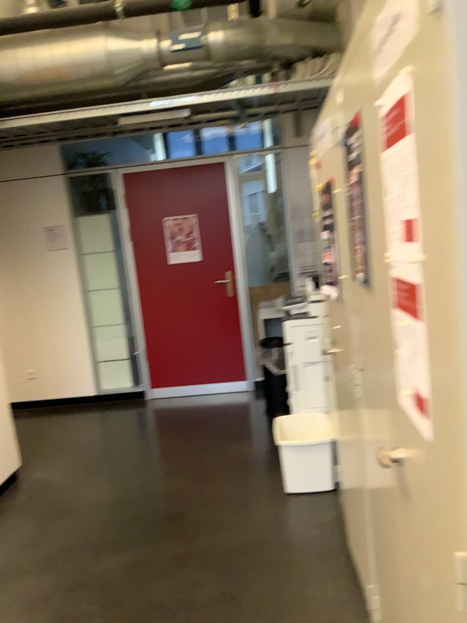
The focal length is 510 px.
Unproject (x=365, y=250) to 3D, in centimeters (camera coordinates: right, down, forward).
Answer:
(38, -15, 146)

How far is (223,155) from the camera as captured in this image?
4.53 metres

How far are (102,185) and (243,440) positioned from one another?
271 cm

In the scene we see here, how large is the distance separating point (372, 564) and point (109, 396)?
3.58 m

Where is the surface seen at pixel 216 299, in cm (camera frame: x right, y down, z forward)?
(-15, -5, 474)

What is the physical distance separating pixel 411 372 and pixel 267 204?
12.7ft

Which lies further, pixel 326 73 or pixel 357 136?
pixel 326 73

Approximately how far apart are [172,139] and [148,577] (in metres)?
3.48

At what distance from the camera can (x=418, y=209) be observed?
78cm

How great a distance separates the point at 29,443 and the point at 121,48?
2.93 meters

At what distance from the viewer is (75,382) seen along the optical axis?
193 inches

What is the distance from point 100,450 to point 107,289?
1.68m

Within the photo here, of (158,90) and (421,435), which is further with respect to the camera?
(158,90)

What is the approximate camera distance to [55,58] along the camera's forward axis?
3.30 m

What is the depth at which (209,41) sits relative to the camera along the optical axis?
3314mm

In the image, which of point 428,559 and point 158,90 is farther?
point 158,90

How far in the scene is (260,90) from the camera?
3.37 metres

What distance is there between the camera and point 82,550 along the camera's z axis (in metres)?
2.54

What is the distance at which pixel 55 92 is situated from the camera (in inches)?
136

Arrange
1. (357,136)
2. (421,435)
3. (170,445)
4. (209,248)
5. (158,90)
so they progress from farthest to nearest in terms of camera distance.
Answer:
(209,248)
(170,445)
(158,90)
(357,136)
(421,435)

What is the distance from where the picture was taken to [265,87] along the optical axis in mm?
3365

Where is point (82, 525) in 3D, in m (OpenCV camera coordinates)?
(-0.80, 1.19, 2.77)

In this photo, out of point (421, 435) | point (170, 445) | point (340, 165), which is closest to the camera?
point (421, 435)
